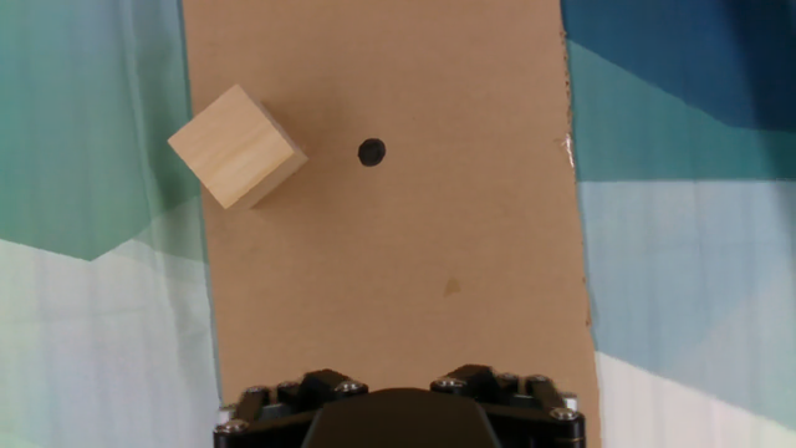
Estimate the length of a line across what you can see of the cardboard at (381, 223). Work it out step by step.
True size ≈ 28.3 cm
Endpoints: (208, 241), (575, 205)
Size in pixels = √((575 - 208)² + (241 - 205)²) = 369 px
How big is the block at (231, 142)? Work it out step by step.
True size ≈ 6.8 cm
Endpoints: (204, 110), (270, 189)
Size in pixels = √((270 - 204)² + (189 - 110)²) = 103 px
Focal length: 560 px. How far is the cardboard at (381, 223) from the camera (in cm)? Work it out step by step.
Distance = focal length × true size / size in pixels = 560 × 28.3 / 369 = 42.9 cm
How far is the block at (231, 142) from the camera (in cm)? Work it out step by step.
Distance = focal length × true size / size in pixels = 560 × 6.8 / 103 = 37.0 cm
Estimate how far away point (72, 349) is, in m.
0.437
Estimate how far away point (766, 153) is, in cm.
43.9
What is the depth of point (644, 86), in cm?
43.5
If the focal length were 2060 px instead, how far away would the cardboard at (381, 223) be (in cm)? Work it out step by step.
Distance = focal length × true size / size in pixels = 2060 × 28.3 / 369 = 158.0 cm
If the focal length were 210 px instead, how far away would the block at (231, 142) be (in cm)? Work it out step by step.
Distance = focal length × true size / size in pixels = 210 × 6.8 / 103 = 13.9 cm
